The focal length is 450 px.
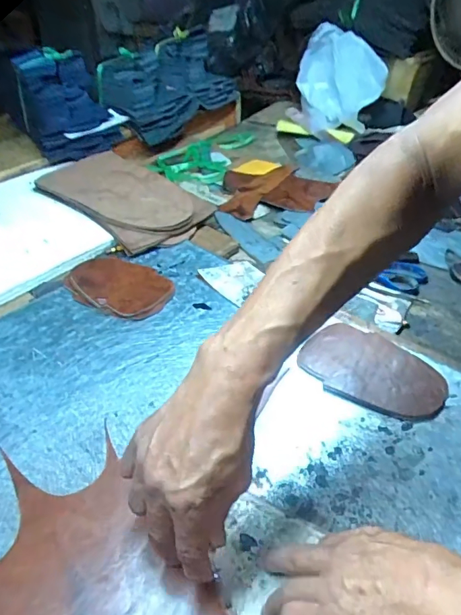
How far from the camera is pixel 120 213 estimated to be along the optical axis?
0.730m

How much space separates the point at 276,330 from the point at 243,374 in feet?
0.125

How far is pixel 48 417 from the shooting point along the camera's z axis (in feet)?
1.539

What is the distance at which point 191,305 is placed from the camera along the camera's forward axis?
0.612m

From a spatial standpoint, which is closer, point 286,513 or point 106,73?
point 286,513

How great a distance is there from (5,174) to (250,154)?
0.536 metres

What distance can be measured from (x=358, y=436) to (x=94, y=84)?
87.9cm

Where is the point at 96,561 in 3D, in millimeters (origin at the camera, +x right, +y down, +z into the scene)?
(-107, 203, 357)

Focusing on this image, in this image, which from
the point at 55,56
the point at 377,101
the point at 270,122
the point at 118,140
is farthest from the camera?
the point at 270,122

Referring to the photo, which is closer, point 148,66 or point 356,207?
point 356,207

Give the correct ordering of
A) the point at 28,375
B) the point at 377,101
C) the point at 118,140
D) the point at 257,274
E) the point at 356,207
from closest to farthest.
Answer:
the point at 356,207 < the point at 28,375 < the point at 257,274 < the point at 118,140 < the point at 377,101

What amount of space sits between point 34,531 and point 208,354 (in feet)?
0.737

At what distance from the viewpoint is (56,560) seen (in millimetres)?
359

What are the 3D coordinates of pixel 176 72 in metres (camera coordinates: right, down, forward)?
(-0.129, -0.561, 1.069)

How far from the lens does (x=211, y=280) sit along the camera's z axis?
2.114 ft

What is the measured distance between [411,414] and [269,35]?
127.2cm

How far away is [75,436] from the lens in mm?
449

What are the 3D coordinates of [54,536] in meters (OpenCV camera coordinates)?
(-0.147, 0.191, 0.375)

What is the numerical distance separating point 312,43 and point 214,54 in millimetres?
311

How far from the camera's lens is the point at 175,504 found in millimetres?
287

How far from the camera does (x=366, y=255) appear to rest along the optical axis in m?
0.329

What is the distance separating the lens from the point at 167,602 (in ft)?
1.096

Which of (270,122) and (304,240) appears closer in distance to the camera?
(304,240)
